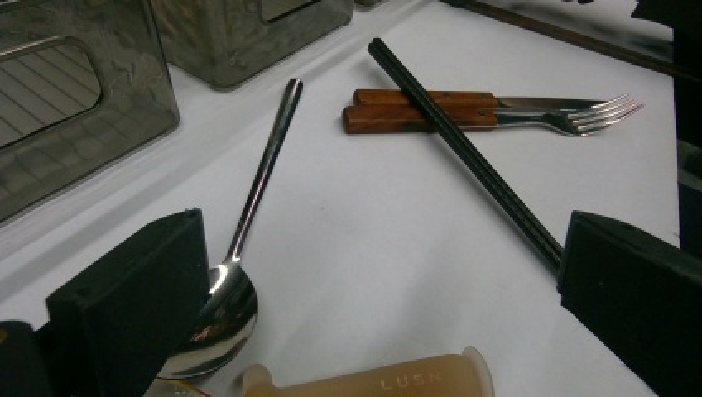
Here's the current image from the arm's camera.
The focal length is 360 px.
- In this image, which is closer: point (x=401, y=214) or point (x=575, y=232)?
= point (x=575, y=232)
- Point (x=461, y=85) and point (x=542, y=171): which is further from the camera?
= point (x=461, y=85)
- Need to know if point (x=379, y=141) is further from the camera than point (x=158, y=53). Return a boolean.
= True
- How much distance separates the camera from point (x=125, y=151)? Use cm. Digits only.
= 17.4
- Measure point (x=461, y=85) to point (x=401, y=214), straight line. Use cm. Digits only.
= 13.9
